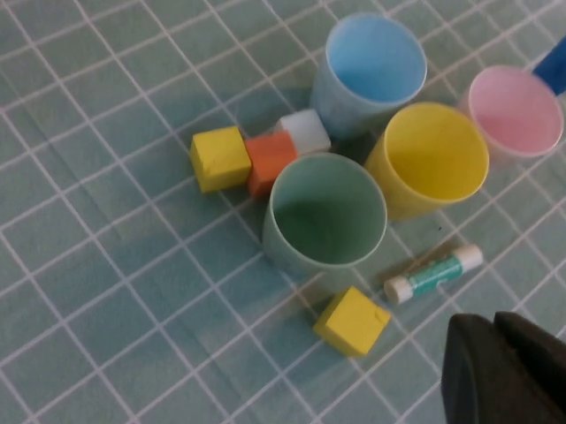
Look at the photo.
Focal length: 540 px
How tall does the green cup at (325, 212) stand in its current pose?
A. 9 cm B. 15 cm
A
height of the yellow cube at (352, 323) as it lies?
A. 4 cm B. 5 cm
A
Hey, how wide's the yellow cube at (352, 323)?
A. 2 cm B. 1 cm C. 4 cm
C
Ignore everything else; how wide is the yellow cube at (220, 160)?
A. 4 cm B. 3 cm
A
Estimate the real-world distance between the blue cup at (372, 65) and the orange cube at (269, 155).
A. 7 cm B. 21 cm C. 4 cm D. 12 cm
D
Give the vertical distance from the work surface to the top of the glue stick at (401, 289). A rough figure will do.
2 cm.
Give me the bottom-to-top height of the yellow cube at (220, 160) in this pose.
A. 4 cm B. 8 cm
A
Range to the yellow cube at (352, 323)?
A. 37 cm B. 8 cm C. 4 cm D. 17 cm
A
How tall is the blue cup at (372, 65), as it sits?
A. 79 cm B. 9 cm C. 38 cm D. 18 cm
B
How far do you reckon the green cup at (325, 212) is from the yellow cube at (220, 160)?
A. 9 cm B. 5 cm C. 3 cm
A
